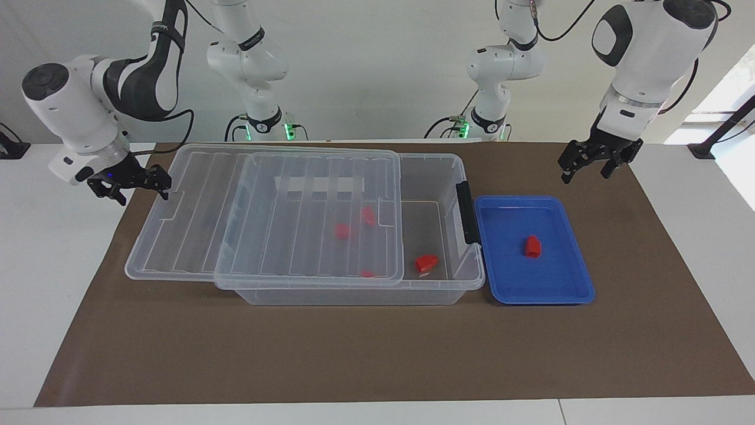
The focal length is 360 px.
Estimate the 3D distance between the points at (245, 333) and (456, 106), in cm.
153.0
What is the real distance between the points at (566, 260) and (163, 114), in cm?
102.0
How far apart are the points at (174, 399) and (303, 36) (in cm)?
140.9
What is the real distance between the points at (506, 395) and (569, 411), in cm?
13.6
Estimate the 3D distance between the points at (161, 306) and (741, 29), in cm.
252.9
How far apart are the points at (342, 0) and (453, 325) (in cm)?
131.0
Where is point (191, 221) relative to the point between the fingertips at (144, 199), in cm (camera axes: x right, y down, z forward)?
12.2, 5.1, -2.2
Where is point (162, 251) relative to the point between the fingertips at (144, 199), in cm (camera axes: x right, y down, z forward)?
8.8, 11.5, -7.8
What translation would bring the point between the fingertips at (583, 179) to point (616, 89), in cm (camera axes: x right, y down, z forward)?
-4.4, -13.4, -17.2
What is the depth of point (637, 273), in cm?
97.9
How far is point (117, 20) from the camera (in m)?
1.478
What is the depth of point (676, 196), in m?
1.144
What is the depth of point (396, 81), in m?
1.767
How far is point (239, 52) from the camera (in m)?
1.076
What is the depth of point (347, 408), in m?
0.775
